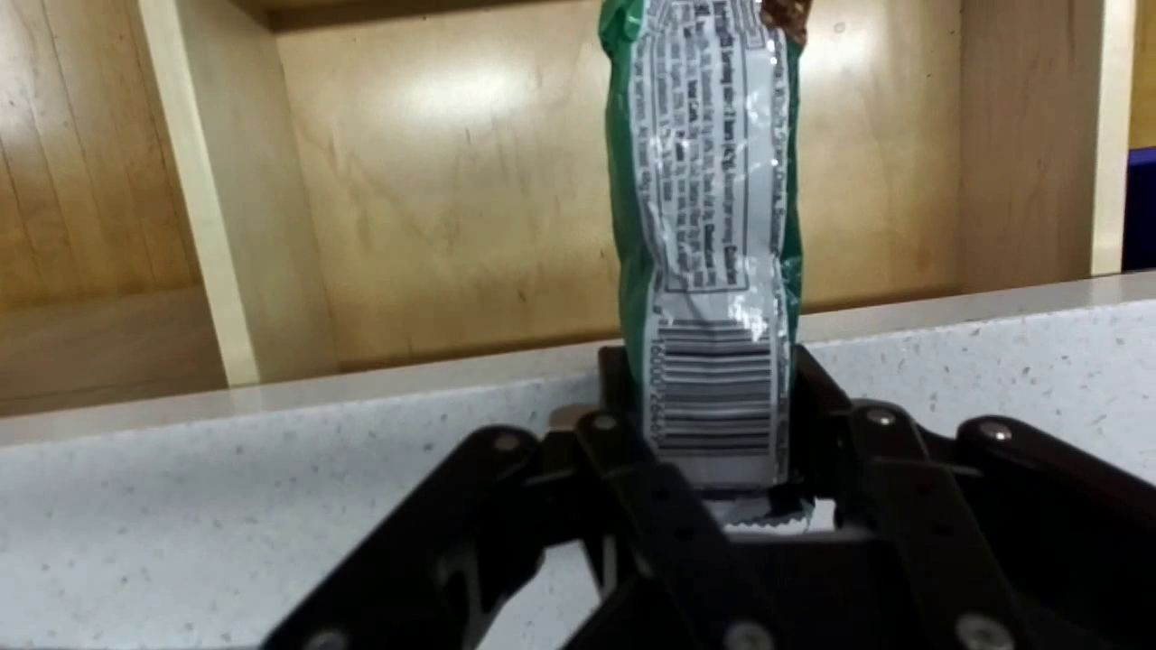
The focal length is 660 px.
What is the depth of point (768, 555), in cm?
9.0
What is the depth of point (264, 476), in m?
0.208
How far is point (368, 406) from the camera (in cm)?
20.5
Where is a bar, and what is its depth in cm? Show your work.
Position in the image: (713, 181)
Edge pixels: (619, 262), (800, 262)
Apparent size = 800 - 619 = 181 px
Physical size ≈ 3.9 cm
Distance from the camera = focal length · physical size / apparent size = 660 · 3.9 / 181 = 14.2 cm
